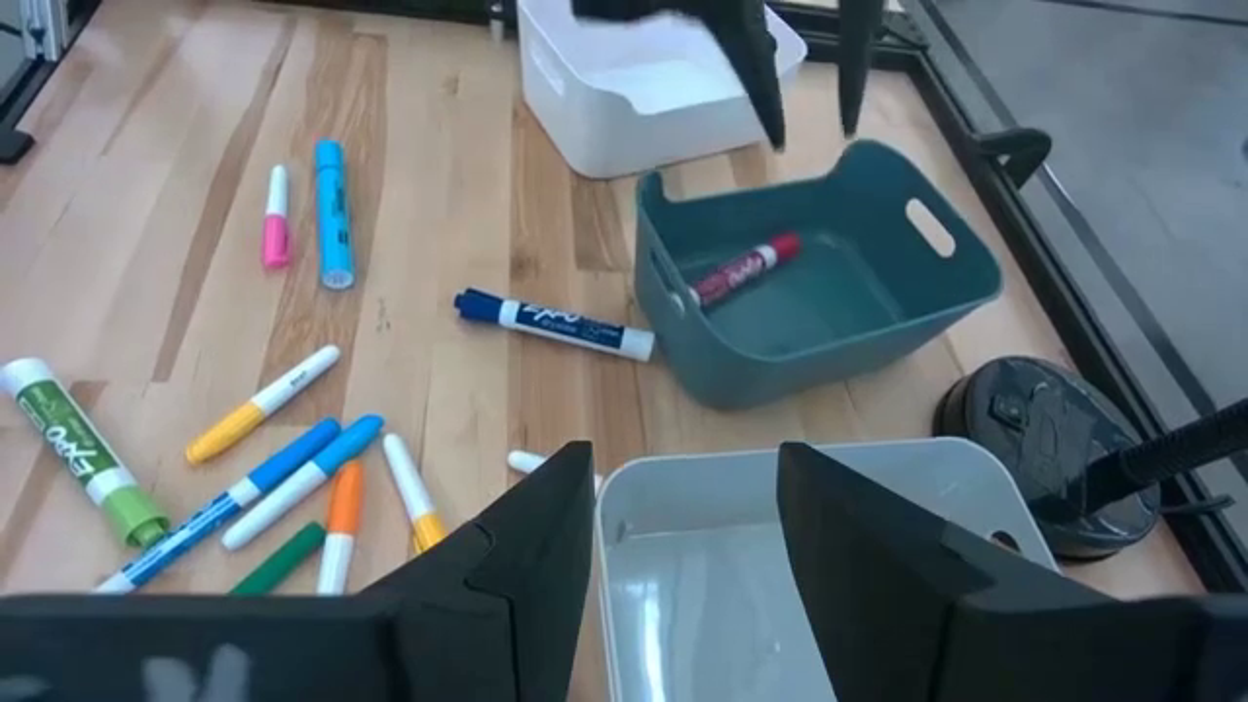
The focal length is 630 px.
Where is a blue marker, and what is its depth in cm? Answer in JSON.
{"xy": [556, 324], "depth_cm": 37.1}
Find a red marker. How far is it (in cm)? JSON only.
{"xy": [741, 270], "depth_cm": 42.6}
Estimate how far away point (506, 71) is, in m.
0.532
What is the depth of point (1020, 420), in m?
0.371
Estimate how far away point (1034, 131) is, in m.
0.551
